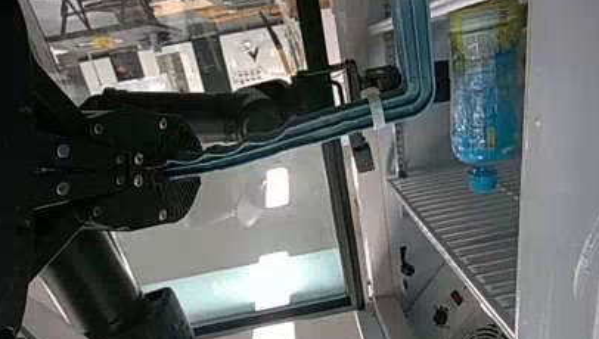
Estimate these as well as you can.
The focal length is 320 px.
which one closer to camera, point column 582, row 161 or point column 298, row 258?
point column 582, row 161
depth check: point column 227, row 326 vs point column 102, row 61, which is farther
point column 227, row 326
distance point column 102, row 61 and point column 582, row 161
In metres, please. Round it.
about 0.77 m
Find the distance between point column 155, row 232 and the camera. In metres, please. Round it.
about 0.72 m
What's the distance to point column 312, row 218 from the camera position? In metres, please. Round it.
about 0.72 m
